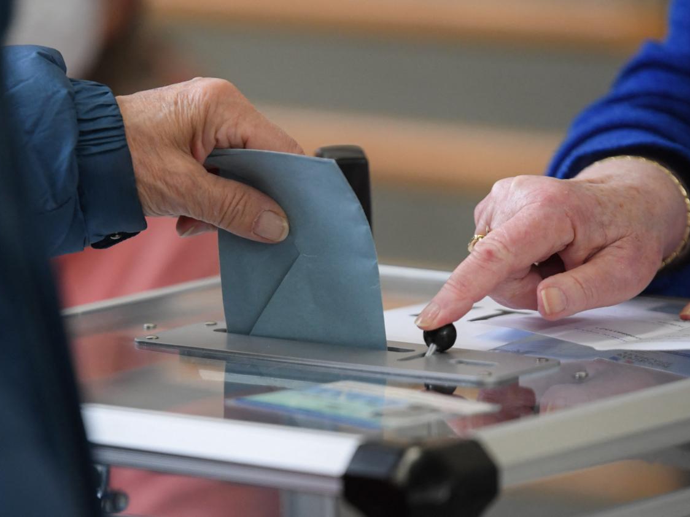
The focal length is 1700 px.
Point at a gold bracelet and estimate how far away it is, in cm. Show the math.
Pixel: (683, 194)
Edges: (641, 156), (687, 246)
Span in pixels = √((687 − 641)² + (246 − 156)²) = 101 px
Actual span ≈ 6.9 cm
Distance = focal length × actual span / span in pixels = 1700 × 6.9 / 101 = 116.1 cm
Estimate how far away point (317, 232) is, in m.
0.93
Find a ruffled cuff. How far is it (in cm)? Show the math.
Pixel: (104, 167)
Edges: (91, 81), (115, 243)
Span in pixels = √((115 − 91)² + (243 − 81)²) = 164 px
Actual span ≈ 10.1 cm
Distance = focal length × actual span / span in pixels = 1700 × 10.1 / 164 = 104.7 cm
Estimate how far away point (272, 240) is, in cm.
95.3
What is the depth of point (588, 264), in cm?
103.0
